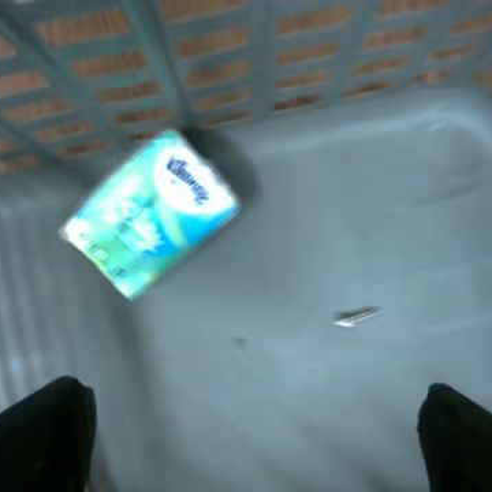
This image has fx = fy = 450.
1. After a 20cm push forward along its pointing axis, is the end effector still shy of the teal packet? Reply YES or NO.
NO
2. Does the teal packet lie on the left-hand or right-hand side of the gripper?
left
